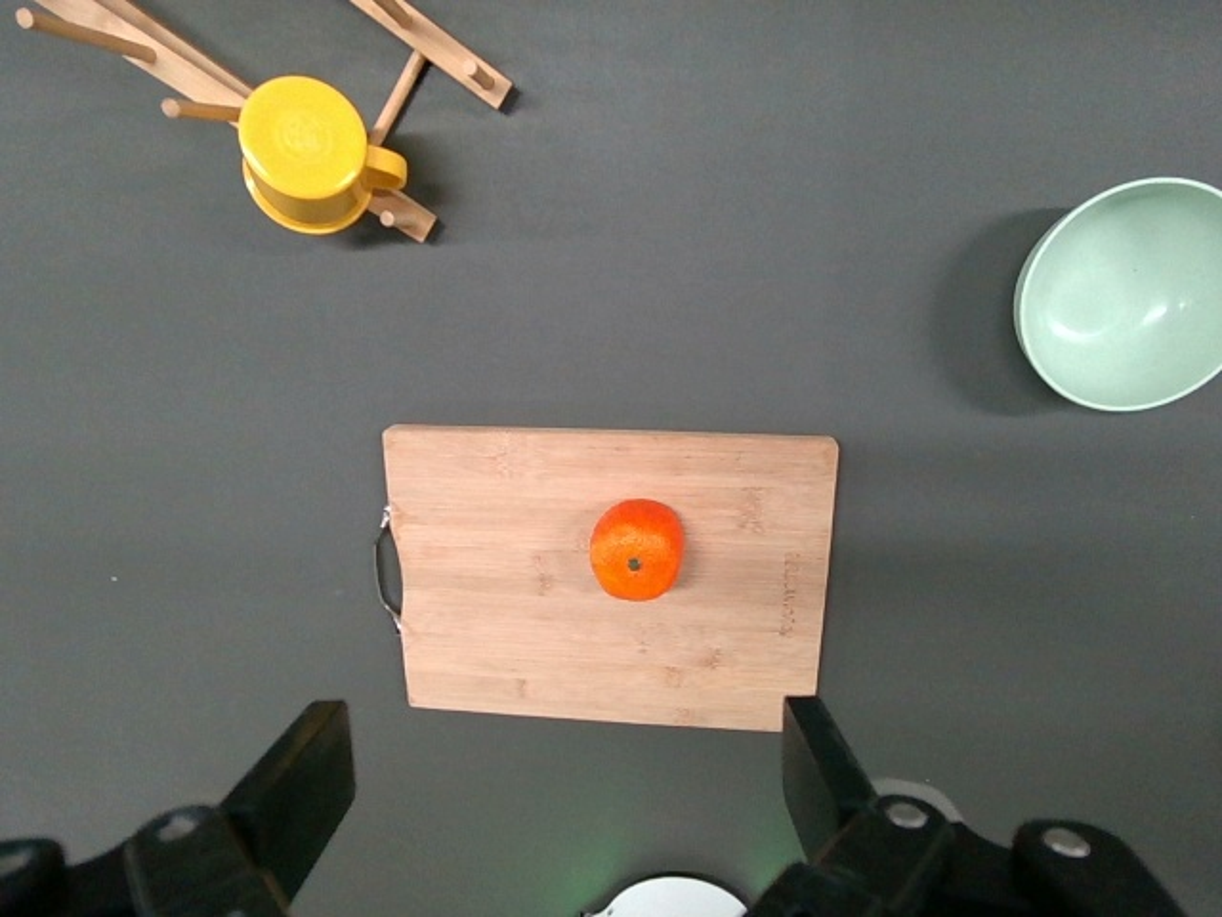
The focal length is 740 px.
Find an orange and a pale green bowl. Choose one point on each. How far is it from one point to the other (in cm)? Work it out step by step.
Orange: at (638, 533), depth ≈ 49.6 cm
Pale green bowl: at (1117, 297), depth ≈ 47.3 cm
Offset across the image ≈ 34.5 cm
Depth offset = 49.6 - 47.3 = 2.3 cm
Straight-line distance = √(offset across the image² + depth offset²) = √(34.5² + 2.3²) = 34.6 cm
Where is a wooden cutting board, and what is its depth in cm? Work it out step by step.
Pixel: (510, 625)
Edge pixels: (403, 572), (825, 584)
Span in the image = √((825 - 403)² + (584 - 572)²) = 422 px
Physical span ≈ 32.2 cm
Distance from the camera = focal length · physical span / span in the image = 740 · 32.2 / 422 = 56.5 cm
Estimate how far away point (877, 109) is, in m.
0.466
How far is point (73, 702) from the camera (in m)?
0.662
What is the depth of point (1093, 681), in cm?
55.7
